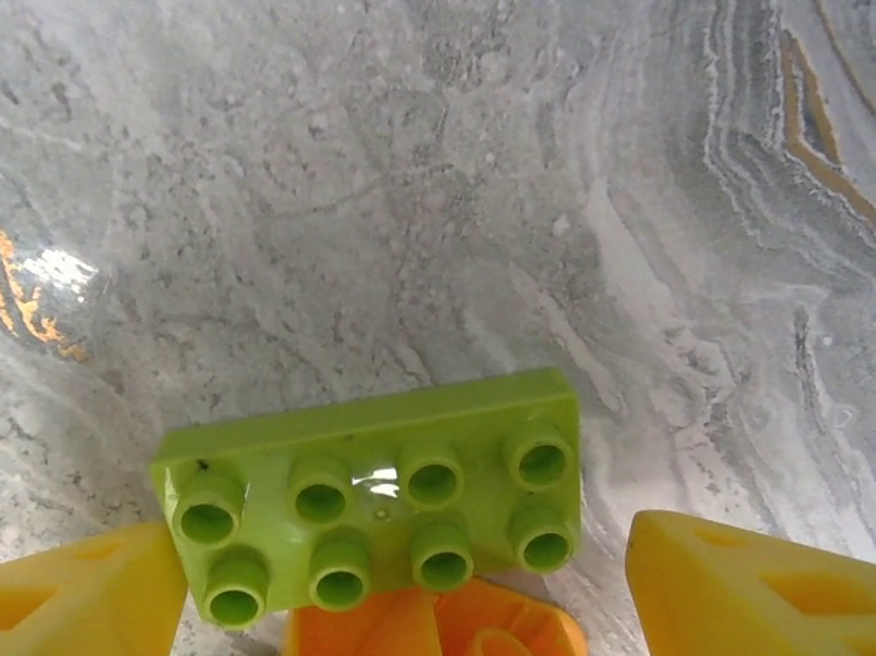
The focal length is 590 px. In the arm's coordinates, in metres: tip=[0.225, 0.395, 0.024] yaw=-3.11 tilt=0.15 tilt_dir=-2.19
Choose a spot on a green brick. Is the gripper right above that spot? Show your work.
Green brick: pixel (326, 507)
Going straight down, the gripper lands at: (406, 542)
Error right in the image ≈ -0.013 m
Error up in the image ≈ 0.009 m
Image right, in the arm's axes = (cos(yaw), sin(yaw)) = (cos(-3.11), sin(-3.11)) = (-1.000, -0.032)
Image up, in the arm's axes = (-sin(yaw), cos(yaw)) = (0.032, -1.000)
Move = error right × image right + error up × image up = -0.013 × (-1.000, -0.032) + 0.009 × (0.032, -1.000) = (0.013, -0.009) m
New position = tip + move = (0.225, 0.395) + (0.013, -0.009) = (0.238, 0.386) m
Length of the move = √(0.013² + (-0.009)²) = 0.016 m
Lined up (within 0.02 m)? 0.016 < 0.02, so yes
